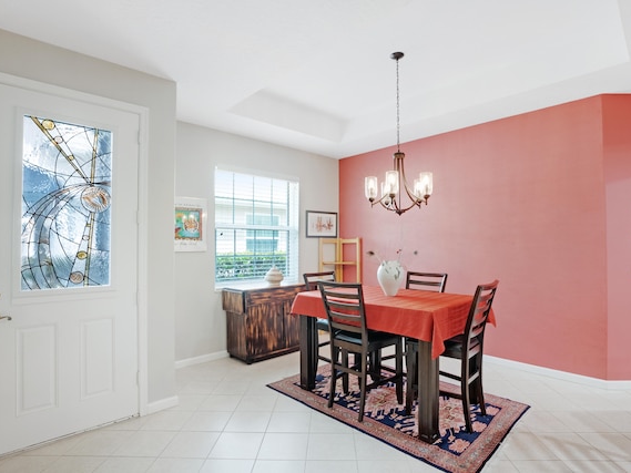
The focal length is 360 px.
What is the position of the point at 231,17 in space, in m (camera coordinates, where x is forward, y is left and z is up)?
(2.16, 0.50, 1.30)

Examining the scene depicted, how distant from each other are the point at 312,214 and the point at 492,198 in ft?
7.71

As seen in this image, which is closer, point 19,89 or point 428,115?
point 19,89

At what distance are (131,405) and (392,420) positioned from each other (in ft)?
6.32

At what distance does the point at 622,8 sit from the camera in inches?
81.0

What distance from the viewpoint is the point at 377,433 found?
2442mm

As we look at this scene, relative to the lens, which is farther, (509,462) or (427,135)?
(427,135)

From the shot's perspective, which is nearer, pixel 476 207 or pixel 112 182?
pixel 112 182

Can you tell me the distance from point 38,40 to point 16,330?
1.85m

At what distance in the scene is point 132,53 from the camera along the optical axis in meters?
2.55

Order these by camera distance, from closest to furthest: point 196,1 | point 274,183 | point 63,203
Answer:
point 196,1 < point 63,203 < point 274,183

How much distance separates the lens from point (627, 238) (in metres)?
3.15

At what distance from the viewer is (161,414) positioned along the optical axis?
9.14ft

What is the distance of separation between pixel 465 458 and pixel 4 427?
2788 millimetres

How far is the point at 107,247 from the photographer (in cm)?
264

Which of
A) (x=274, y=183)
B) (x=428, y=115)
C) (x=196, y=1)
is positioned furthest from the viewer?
(x=274, y=183)

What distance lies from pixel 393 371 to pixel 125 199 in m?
2.71

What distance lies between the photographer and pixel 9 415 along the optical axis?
226cm

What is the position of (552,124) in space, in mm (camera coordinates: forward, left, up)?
(3463, -2308, 1088)

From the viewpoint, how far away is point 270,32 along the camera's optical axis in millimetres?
2320

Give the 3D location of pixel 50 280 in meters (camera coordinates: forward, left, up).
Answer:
(2.43, 1.74, -0.29)

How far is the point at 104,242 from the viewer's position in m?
2.63

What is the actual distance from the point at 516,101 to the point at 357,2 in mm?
2124
